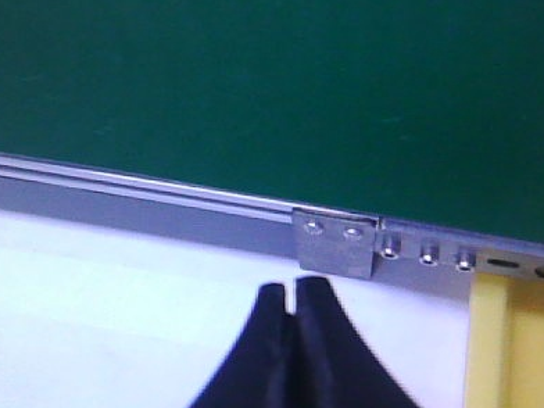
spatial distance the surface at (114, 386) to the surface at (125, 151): 0.11 m
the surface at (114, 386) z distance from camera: 0.32 m
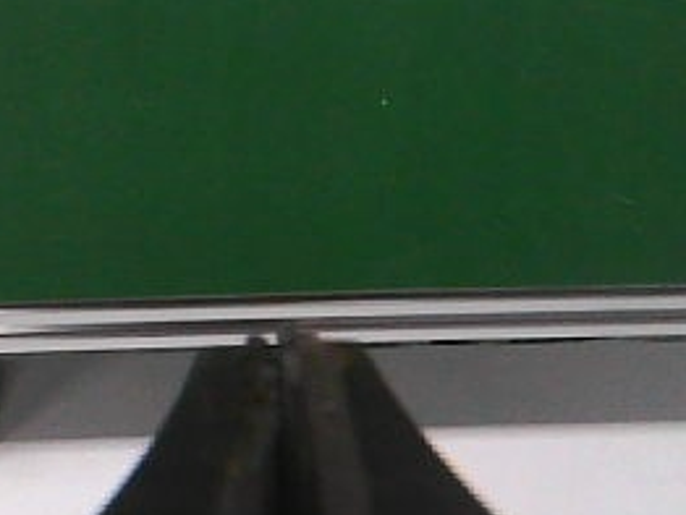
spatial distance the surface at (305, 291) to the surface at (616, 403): 0.12 m
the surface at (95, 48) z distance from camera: 0.38 m
